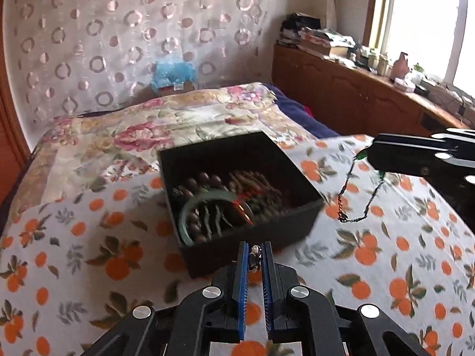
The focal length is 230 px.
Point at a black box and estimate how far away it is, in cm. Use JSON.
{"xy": [252, 152], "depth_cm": 27.6}
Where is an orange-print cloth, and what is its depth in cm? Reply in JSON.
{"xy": [81, 259], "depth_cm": 17.8}
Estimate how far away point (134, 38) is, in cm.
129.0
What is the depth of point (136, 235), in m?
0.211
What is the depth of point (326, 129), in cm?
103.9
